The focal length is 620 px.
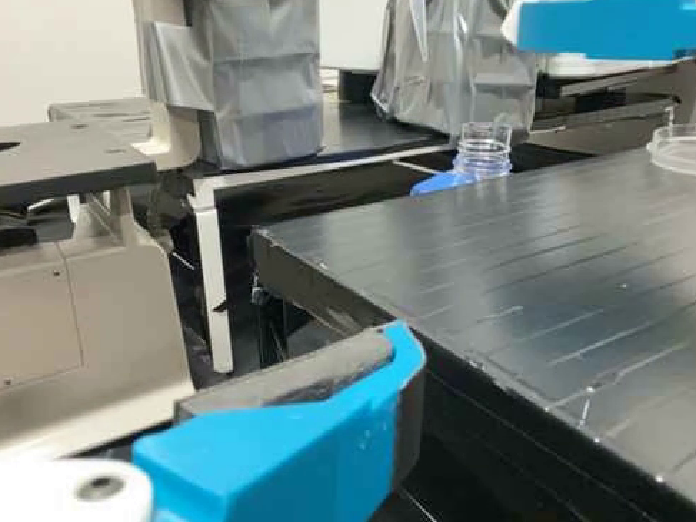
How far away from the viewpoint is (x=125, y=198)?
382 mm

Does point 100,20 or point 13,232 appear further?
point 100,20

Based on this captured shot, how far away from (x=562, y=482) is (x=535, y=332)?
0.176 ft

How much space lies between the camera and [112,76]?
1004 millimetres

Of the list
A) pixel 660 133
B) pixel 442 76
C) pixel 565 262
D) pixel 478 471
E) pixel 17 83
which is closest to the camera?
pixel 478 471

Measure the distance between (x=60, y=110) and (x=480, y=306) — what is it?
70.9 centimetres

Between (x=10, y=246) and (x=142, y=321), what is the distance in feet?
0.297

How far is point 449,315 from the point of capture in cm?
22.2

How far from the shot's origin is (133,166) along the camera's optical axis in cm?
34.4

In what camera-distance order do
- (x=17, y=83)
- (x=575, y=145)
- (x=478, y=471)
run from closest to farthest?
(x=478, y=471) < (x=575, y=145) < (x=17, y=83)

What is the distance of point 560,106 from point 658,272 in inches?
15.50

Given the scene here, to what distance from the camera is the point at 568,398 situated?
6.84 inches

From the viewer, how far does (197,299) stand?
0.472m

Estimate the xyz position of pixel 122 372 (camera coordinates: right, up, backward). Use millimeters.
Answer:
(-148, -73, -407)

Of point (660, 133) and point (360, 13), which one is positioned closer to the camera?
point (660, 133)

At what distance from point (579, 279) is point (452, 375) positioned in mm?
81

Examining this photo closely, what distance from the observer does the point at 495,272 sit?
25.8 cm

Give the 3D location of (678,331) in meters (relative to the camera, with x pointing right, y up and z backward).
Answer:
(0.108, -0.023, -0.209)

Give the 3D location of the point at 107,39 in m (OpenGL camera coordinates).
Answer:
(-0.381, 0.353, -0.987)

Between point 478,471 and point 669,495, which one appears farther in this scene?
point 478,471

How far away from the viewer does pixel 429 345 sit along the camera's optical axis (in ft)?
0.681

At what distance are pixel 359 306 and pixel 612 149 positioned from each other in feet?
1.640

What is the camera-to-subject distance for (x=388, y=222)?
0.320 metres
